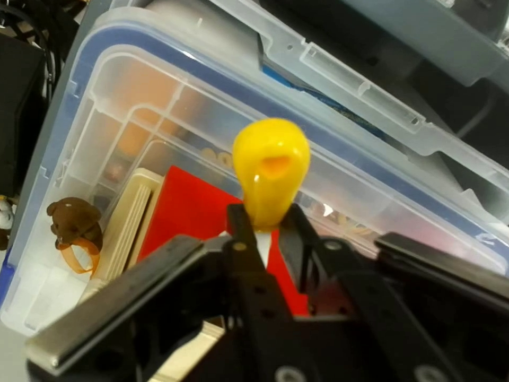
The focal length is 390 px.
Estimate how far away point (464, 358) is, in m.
0.103
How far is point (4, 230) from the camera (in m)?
0.520
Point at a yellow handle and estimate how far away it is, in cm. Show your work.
Pixel: (271, 149)
Edge pixels: (239, 182), (309, 163)
Size in pixels = √((309 - 239)² + (182 - 163)²) = 73 px
True size ≈ 2.7 cm
Depth = focal length × true size / size in pixels = 390 × 2.7 / 73 = 14.4 cm
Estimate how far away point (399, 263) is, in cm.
11.8
